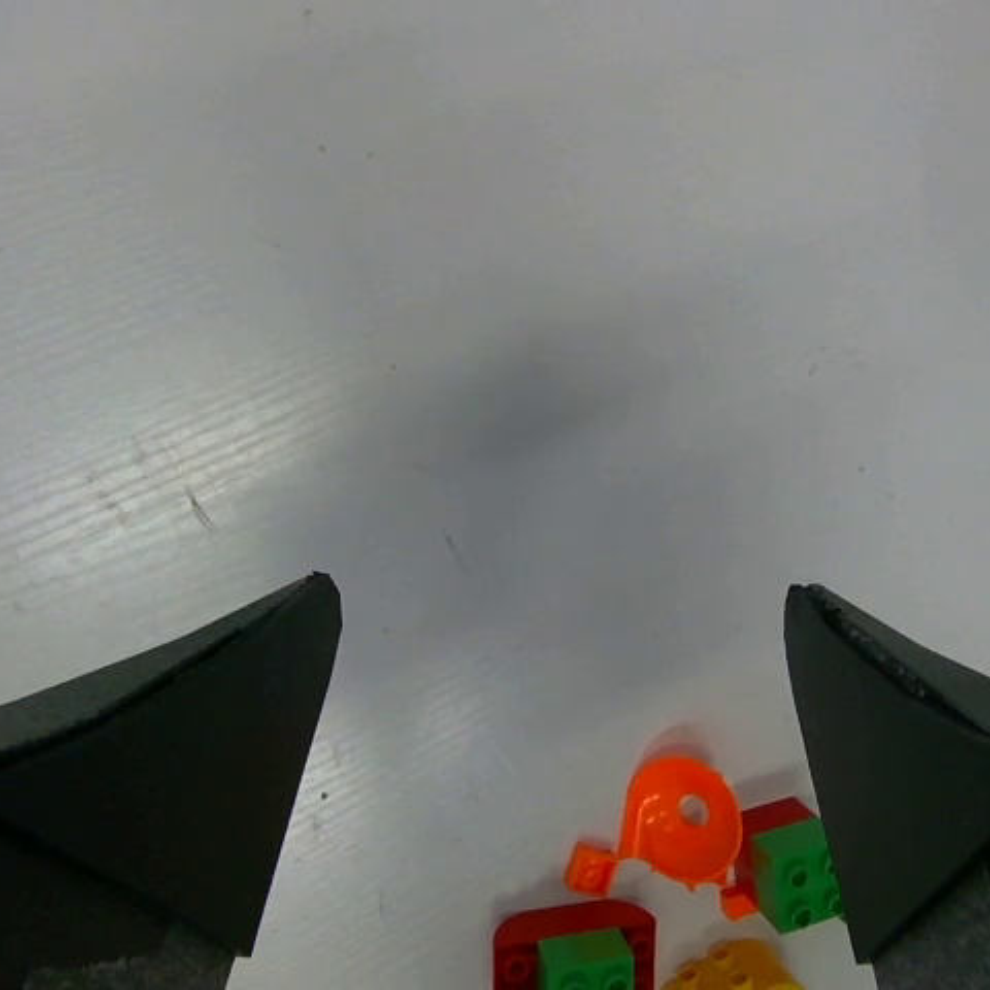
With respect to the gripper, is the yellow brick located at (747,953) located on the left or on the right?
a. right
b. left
a. right
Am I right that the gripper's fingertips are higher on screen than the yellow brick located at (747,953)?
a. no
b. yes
b. yes
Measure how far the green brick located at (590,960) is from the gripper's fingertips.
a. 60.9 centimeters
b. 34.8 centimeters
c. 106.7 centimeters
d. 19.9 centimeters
d. 19.9 centimeters
